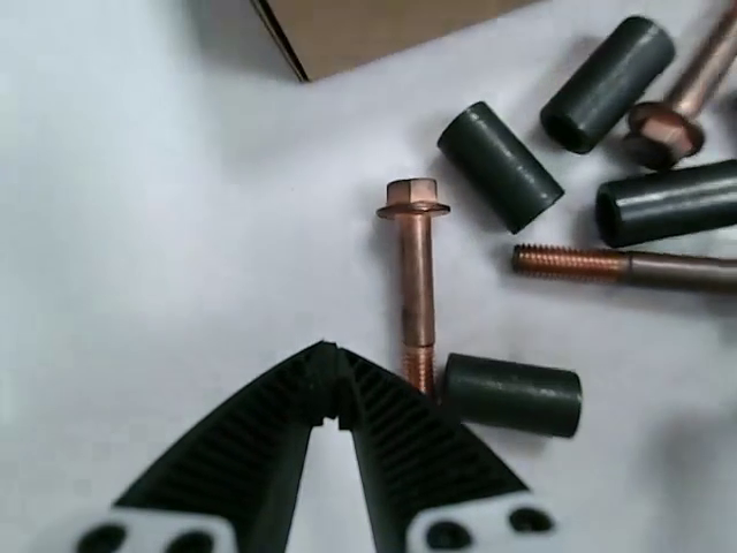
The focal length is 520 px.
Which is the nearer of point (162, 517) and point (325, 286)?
point (162, 517)

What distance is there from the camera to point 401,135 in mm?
161

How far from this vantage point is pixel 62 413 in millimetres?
166

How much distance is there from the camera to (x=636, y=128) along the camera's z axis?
0.470ft

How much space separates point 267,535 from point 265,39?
0.480ft

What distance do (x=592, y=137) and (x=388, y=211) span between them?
0.192 feet

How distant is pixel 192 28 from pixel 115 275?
8.5 centimetres

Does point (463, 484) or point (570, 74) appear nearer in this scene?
point (463, 484)

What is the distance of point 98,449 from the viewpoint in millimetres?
163

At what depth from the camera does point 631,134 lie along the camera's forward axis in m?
0.145

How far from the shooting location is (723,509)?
144 mm

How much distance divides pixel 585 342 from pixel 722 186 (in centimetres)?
5.3

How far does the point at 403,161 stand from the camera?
0.524 feet

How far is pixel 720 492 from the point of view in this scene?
14.5 centimetres

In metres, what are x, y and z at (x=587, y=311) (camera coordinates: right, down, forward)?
(0.063, 0.010, 0.150)

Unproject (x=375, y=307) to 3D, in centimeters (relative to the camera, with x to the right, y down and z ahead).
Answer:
(0.2, 0.9, 15.7)

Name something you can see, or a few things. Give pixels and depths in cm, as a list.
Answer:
- flanged bolt [418, 278]: 15.0 cm
- short sleeve [511, 395]: 14.0 cm
- slanted sleeve [501, 164]: 14.3 cm
